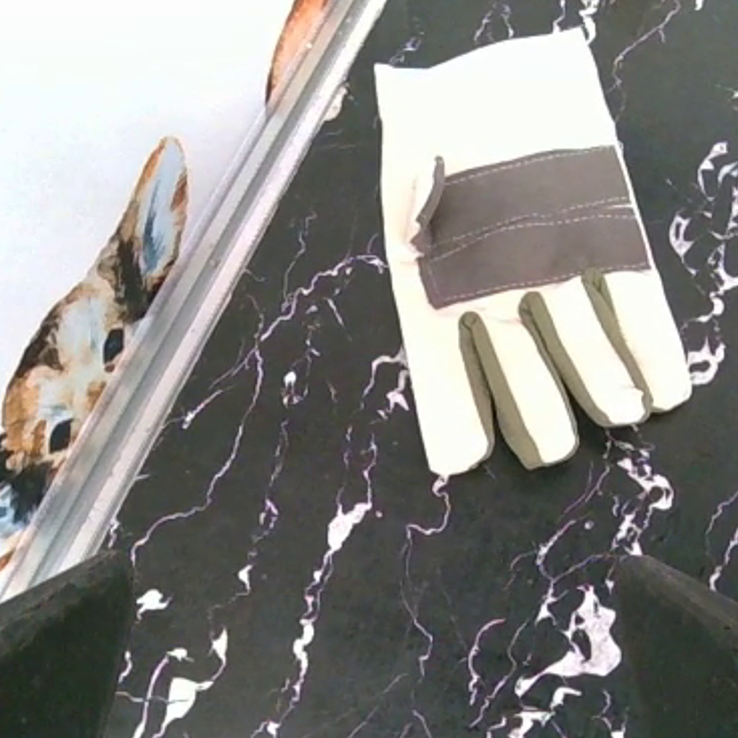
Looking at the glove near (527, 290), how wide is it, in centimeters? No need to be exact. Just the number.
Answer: 13
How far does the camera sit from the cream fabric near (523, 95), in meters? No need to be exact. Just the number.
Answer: 0.43
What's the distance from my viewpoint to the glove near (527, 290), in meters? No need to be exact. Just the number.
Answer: 0.40
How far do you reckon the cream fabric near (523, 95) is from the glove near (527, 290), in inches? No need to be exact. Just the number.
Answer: 5
